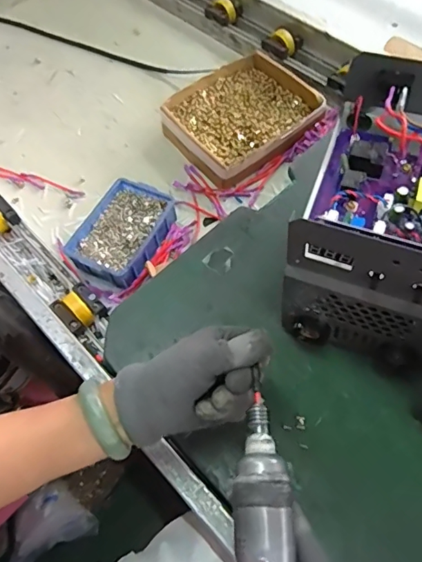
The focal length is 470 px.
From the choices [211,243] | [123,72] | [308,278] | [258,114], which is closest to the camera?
[308,278]

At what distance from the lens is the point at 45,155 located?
0.805 m

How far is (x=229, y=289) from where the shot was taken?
55.6cm

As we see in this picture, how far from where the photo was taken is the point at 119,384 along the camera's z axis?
1.266 feet

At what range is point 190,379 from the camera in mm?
379

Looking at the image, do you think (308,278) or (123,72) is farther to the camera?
(123,72)

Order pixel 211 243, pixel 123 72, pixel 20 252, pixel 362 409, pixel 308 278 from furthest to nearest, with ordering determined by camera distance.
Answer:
pixel 123 72 > pixel 20 252 > pixel 211 243 > pixel 362 409 > pixel 308 278

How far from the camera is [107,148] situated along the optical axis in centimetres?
80.4

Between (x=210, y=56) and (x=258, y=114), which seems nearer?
(x=258, y=114)

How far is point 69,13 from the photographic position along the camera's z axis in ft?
3.302

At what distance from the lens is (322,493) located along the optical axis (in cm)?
44.5

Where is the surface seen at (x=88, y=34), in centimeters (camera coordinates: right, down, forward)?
(-24.7, -49.8, 95.9)

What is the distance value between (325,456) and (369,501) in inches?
2.09

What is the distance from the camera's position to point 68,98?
0.873 meters

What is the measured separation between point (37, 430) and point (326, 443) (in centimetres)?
26.5

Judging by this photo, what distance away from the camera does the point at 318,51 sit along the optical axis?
0.802 m

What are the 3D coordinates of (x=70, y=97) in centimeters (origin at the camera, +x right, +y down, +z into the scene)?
(-25.6, -33.8, 87.4)

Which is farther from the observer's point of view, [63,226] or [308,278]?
[63,226]

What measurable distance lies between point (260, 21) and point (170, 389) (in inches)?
29.95

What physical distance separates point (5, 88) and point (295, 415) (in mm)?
806

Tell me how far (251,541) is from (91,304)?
36.4cm

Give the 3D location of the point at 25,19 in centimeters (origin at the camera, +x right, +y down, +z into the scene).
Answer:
(-39.3, -55.6, 101.4)

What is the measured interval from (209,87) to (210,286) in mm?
407
